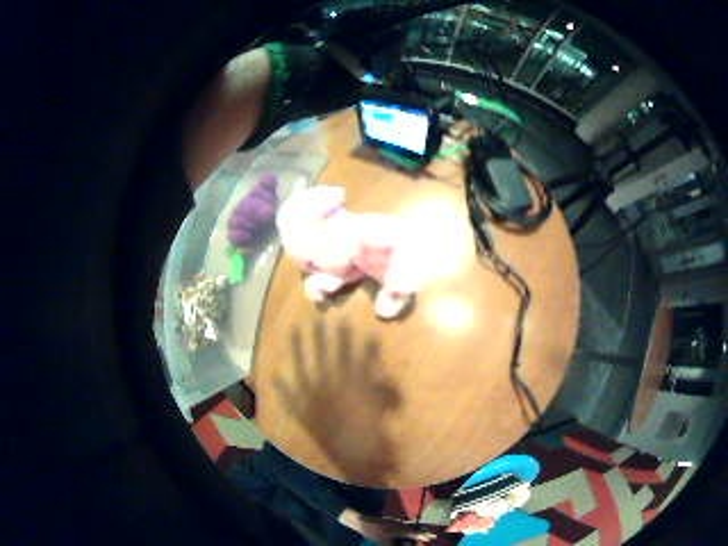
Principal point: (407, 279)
estimated depth of the spot at pixel <265, 360> (millimeters): 209
the spot at pixel <494, 399> z distance from camera (millimeters): 199
camera-to-spot at pixel <321, 419> distance (millimeters): 196
depth to the spot at pixel <437, 258> (millimeters): 230
